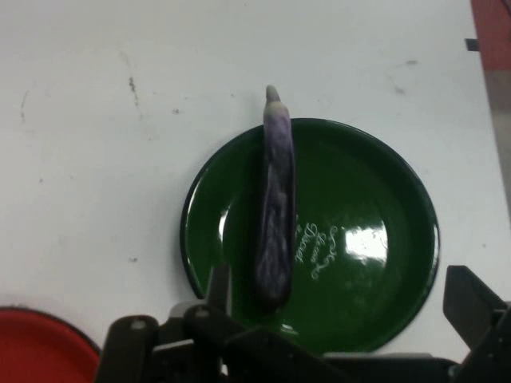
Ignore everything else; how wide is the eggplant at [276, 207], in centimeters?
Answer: 3cm
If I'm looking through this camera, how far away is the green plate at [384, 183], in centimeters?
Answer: 45cm
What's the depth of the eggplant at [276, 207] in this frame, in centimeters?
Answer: 41cm
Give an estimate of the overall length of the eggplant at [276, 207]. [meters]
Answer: 0.18m
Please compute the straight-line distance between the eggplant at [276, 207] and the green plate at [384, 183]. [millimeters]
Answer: 114mm
